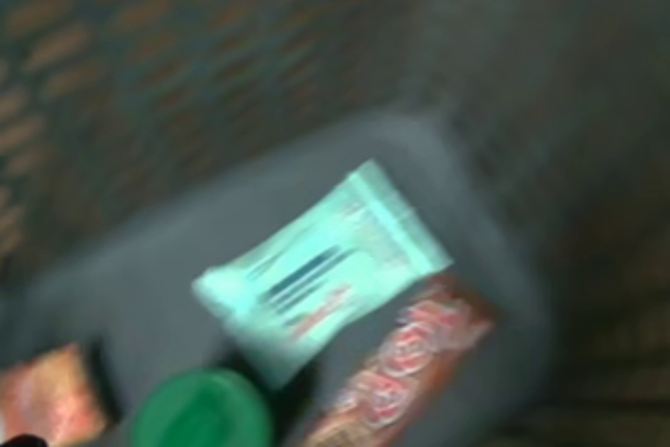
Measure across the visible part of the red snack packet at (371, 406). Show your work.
Real size ≈ 4.5 cm
Endpoints: (345, 383), (401, 432)
Size in the image = √((401 - 345)² + (432 - 383)²) = 74 px
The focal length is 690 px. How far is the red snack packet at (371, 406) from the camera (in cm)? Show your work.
Depth = focal length × real size / size in the image = 690 × 4.5 / 74 = 42.0 cm
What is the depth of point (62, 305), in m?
0.43
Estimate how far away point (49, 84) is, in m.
0.29
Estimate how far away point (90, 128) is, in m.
0.33
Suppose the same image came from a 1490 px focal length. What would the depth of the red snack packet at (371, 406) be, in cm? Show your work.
Depth = focal length × real size / size in the image = 1490 × 4.5 / 74 = 90.6 cm
